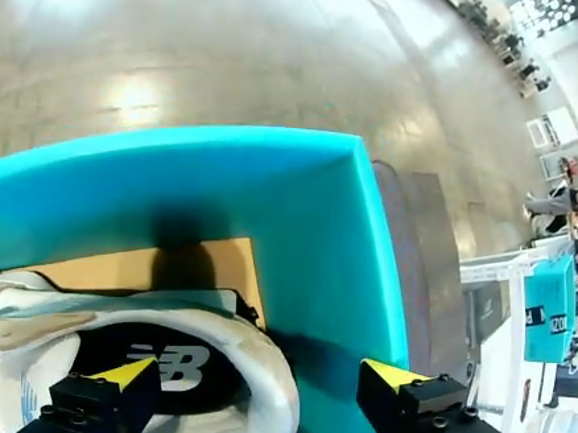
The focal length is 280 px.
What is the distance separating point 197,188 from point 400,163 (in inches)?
67.45

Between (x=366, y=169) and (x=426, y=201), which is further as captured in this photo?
(x=426, y=201)

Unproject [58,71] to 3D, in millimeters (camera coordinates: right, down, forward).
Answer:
(-1059, -778, 863)

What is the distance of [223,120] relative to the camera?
115.5 cm

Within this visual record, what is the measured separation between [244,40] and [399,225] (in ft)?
5.039

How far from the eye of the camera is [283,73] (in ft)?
4.607

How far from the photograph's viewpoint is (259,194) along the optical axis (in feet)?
0.429

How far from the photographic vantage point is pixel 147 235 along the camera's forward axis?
0.150 meters

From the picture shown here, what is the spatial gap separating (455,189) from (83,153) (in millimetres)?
2286

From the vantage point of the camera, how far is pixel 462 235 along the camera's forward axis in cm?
178.6

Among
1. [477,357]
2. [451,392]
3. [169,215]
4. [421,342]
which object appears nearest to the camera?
[451,392]

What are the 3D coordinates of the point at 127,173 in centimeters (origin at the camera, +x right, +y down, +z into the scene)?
(-5.1, -1.6, 7.8)

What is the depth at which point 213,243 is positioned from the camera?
0.665 ft

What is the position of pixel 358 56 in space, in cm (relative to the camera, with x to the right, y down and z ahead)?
(53.9, -122.7, 181.1)

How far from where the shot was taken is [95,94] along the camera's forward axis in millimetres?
928

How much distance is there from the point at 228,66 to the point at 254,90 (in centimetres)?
19.6

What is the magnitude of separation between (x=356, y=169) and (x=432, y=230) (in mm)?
293

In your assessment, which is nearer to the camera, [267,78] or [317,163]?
[317,163]

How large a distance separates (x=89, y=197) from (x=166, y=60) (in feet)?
4.596

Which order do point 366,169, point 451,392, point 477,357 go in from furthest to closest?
1. point 477,357
2. point 366,169
3. point 451,392

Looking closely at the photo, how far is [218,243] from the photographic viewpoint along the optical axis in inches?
8.06

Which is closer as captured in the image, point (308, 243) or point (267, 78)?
point (308, 243)

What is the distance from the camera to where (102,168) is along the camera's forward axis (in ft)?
0.229
